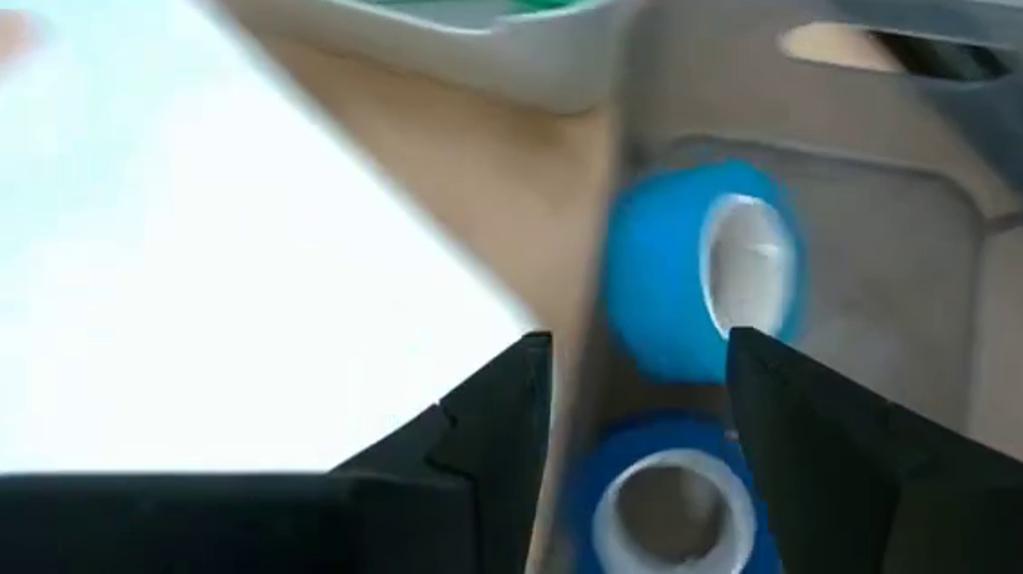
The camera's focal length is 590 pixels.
**Scanning sideways across the image, starting from which edge, right or left, would the blue tape roll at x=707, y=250 turn up later?
Options: right | left**
left

**Is the blue tape roll most distant from the right or left edge of the photo?
Options: right | left**
left

